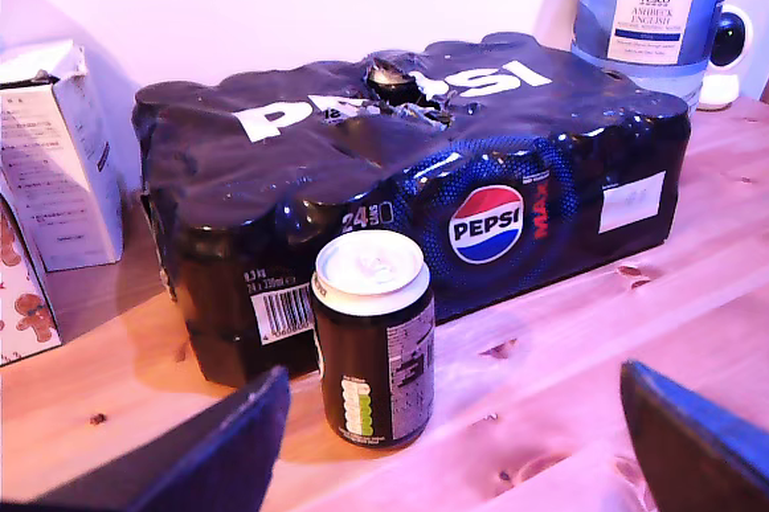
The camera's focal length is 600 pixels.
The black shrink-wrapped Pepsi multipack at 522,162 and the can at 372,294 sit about 0.168 metres from each other.
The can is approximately 0.059 metres in width.
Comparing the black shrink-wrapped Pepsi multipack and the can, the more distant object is the black shrink-wrapped Pepsi multipack.
